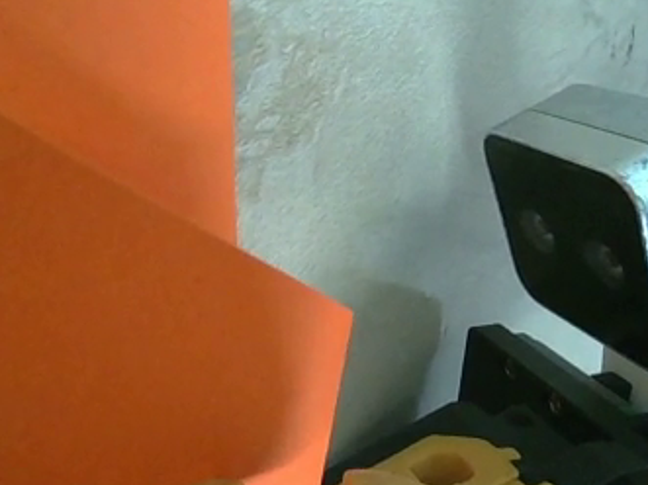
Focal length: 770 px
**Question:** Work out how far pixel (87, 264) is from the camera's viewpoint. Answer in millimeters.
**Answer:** about 74 millimeters

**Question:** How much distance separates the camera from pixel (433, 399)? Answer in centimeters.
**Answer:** about 20.2 centimeters

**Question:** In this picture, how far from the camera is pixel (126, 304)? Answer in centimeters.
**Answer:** about 7.7 centimeters

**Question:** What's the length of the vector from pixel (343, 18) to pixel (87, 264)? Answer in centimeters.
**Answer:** about 6.2 centimeters

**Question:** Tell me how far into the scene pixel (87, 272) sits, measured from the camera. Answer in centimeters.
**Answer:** about 7.4 centimeters

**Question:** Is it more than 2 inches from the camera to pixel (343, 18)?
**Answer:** yes

